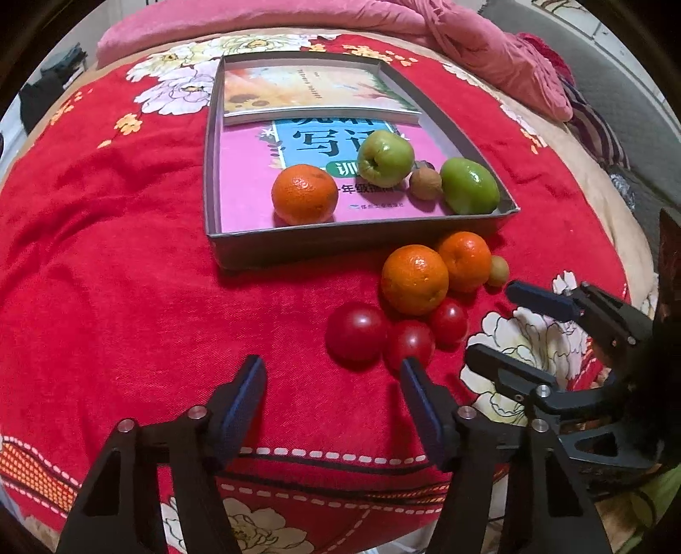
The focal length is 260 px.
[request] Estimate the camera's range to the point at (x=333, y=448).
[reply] 12 cm.
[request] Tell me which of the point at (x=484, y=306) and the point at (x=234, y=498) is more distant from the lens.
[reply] The point at (x=484, y=306).
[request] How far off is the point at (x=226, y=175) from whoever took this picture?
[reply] 16 cm.
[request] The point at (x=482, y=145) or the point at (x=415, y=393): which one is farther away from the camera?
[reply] The point at (x=482, y=145).
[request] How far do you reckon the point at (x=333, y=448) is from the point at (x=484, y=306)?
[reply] 14 cm.
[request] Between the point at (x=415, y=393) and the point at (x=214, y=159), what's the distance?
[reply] 19 cm.
